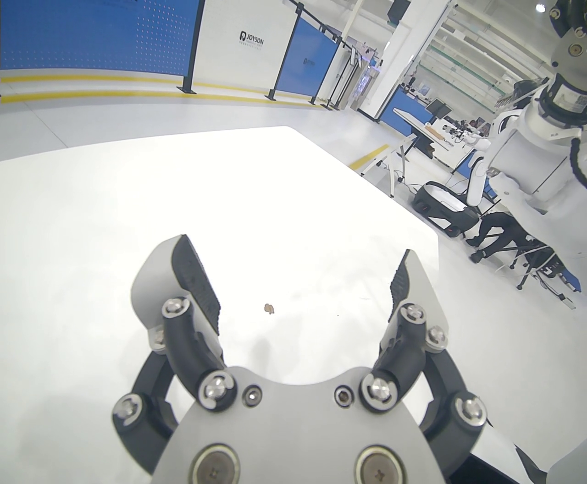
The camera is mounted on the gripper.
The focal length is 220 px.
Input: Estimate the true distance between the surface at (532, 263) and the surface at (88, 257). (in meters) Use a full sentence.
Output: From the surface at (532, 263) to the surface at (88, 257) it is 3.86 meters.
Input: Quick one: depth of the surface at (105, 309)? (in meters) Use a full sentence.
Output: Along the camera's viewing axis, the surface at (105, 309) is 0.18 meters out.
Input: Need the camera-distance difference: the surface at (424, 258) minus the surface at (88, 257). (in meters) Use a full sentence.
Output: With the surface at (88, 257) set to zero depth, the surface at (424, 258) sits at 0.31 meters.
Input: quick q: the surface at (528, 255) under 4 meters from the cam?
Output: Yes
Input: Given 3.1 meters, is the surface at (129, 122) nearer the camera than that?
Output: Yes
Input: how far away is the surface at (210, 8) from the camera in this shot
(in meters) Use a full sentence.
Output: The surface at (210, 8) has a depth from the camera of 1.81 meters.
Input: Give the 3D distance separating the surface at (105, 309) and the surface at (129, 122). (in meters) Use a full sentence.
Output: The straight-line distance between the surface at (105, 309) and the surface at (129, 122) is 1.80 meters.
